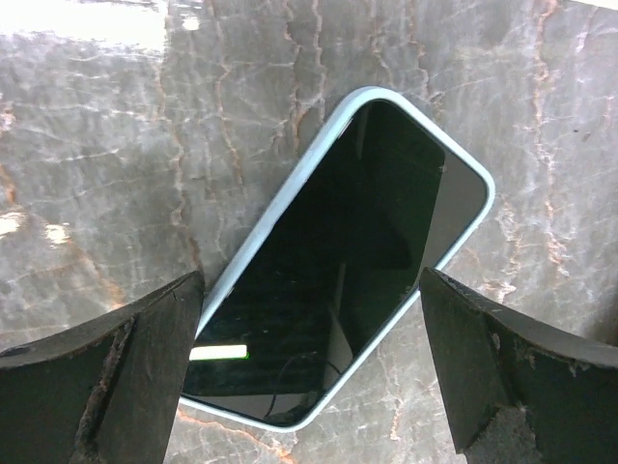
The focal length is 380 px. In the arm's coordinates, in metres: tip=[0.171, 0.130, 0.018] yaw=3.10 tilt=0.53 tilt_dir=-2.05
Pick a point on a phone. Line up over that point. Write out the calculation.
Phone: pixel (382, 198)
Where the gripper would land: (306, 273)
Gap right in the image ≈ 0.031 m
Gap up in the image ≈ 0.029 m
Image right, in the arm's axes = (cos(yaw), sin(yaw)) = (cos(3.10), sin(3.10)) = (-0.999, 0.042)
Image up, in the arm's axes = (-sin(yaw), cos(yaw)) = (-0.042, -0.999)
Move = gap right · image right + gap up · image up = 0.031 · (-0.999, 0.042) + 0.029 · (-0.042, -0.999) = (-0.032, -0.028) m
New position = tip + move = (0.171, 0.130) + (-0.032, -0.028) = (0.139, 0.102) m
Distance to move = √((-0.032)² + (-0.028)²) = 0.043 m
Lined up already (within 0.02 m)? 0.043 ≥ 0.02, so no
